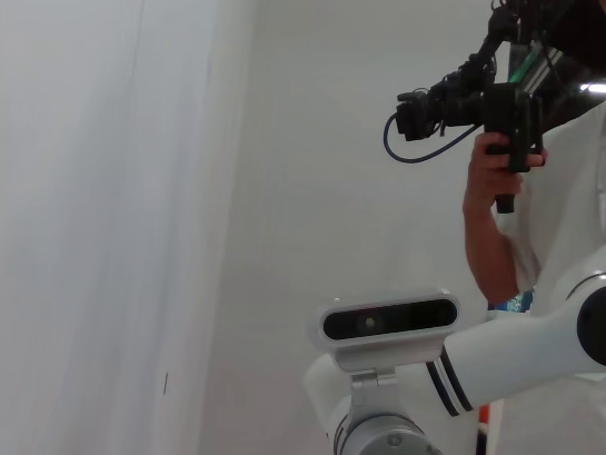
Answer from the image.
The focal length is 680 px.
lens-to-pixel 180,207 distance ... 132 cm
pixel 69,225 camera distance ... 85 cm
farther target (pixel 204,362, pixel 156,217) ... Pixel 204,362
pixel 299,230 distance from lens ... 181 cm
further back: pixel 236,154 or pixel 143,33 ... Pixel 236,154
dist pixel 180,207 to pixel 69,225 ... 47 cm
